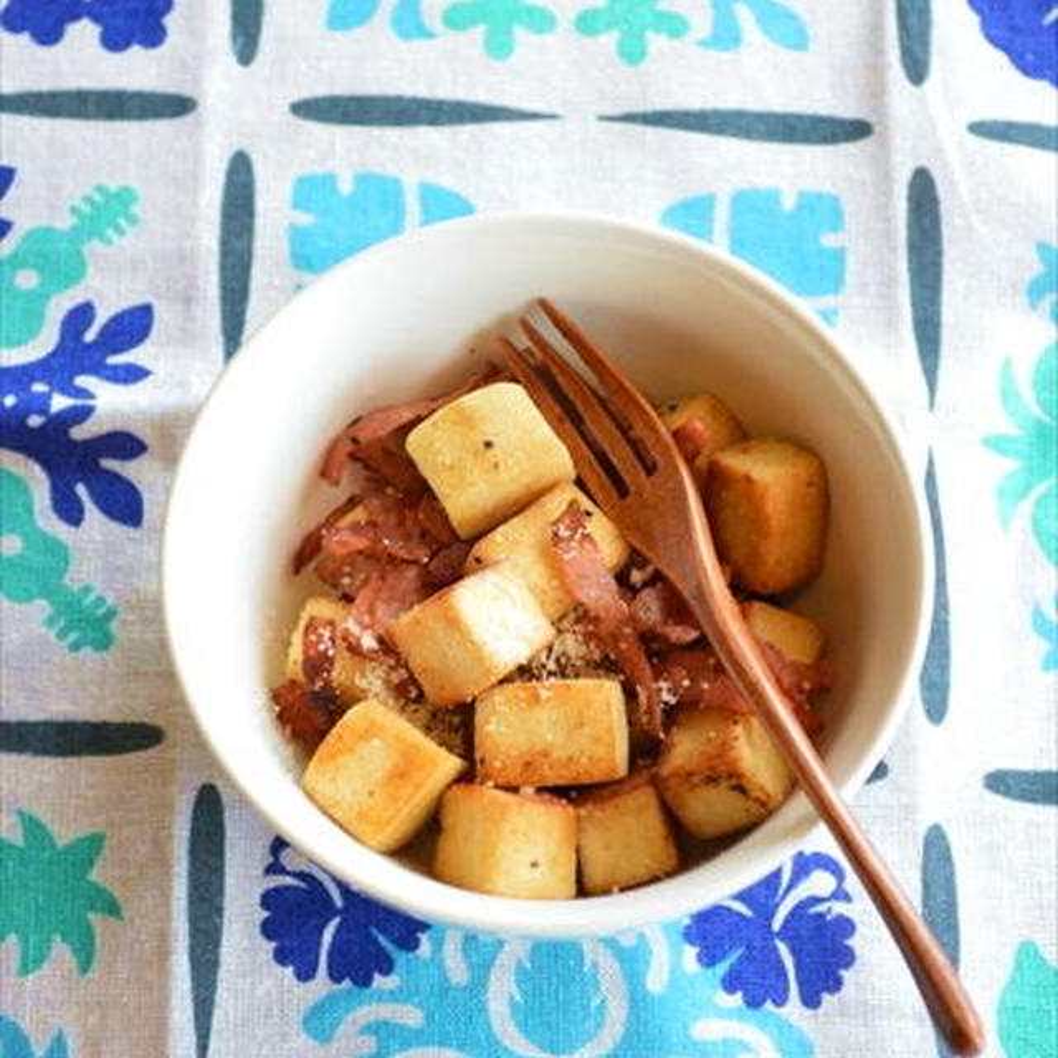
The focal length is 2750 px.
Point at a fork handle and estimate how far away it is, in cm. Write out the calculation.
Pixel: (829, 802)
Endpoints: (695, 519), (977, 1050)
Size in pixels = sqrt((977 - 695)^2 + (1050 - 519)^2) = 601 px
Physical size ≈ 10.1 cm
Depth = focal length * physical size / size in pixels = 2750 * 10.1 / 601 = 46.2 cm
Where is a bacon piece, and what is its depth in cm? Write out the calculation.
Pixel: (604, 607)
Endpoints: (561, 514), (662, 736)
Size in pixels = sqrt((662 - 561)^2 + (736 - 514)^2) = 244 px
Physical size ≈ 4.4 cm
Depth = focal length * physical size / size in pixels = 2750 * 4.4 / 244 = 49.6 cm
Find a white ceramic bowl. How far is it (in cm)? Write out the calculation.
Pixel: (422, 354)
Endpoints: (171, 526), (911, 480)
Size in pixels = sqrt((911 - 171)^2 + (526 - 480)^2) = 741 px
Physical size ≈ 13.6 cm
Depth = focal length * physical size / size in pixels = 2750 * 13.6 / 741 = 50.5 cm
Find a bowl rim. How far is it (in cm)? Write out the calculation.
Pixel: (657, 891)
Endpoints: (531, 931), (630, 223)
Size in pixels = sqrt((630 - 531)^2 + (931 - 223)^2) = 715 px
Physical size ≈ 12.3 cm
Depth = focal length * physical size / size in pixels = 2750 * 12.3 / 715 = 47.3 cm
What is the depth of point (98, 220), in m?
0.56
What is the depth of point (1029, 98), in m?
0.58
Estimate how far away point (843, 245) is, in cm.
56.6
